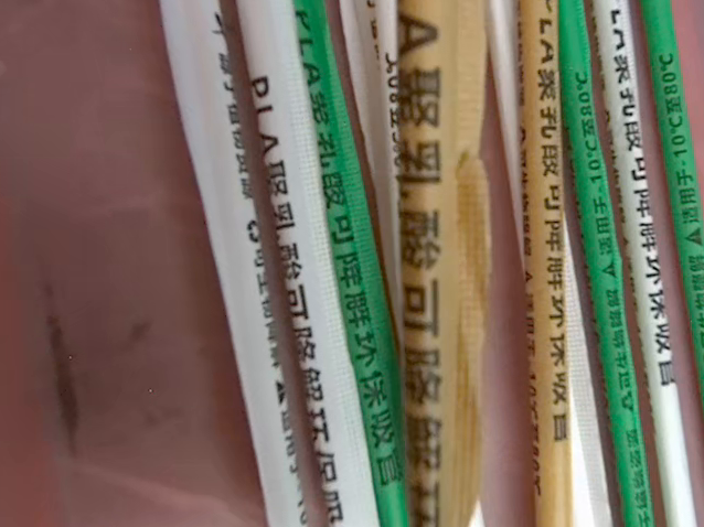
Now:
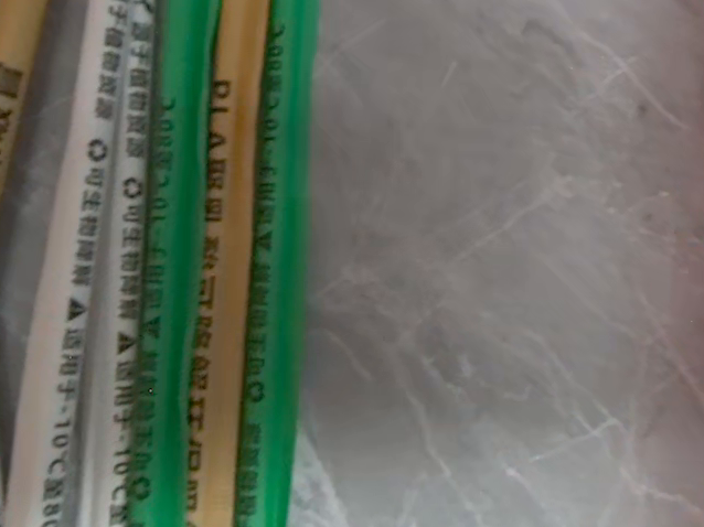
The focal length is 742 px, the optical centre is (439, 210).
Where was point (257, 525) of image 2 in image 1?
out of view
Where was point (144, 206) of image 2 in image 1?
out of view
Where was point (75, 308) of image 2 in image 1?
out of view
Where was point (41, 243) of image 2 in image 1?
out of view
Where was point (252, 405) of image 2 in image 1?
out of view
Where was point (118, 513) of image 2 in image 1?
out of view
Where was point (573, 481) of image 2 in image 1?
out of view
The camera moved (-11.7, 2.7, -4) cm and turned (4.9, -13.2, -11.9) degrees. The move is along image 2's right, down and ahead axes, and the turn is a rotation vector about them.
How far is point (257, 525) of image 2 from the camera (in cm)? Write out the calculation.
In image 1: out of view, so can't triangulate
Depth ≈ 15.1 cm
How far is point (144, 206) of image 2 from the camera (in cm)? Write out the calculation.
In image 1: out of view, so can't triangulate
Depth ≈ 15.4 cm
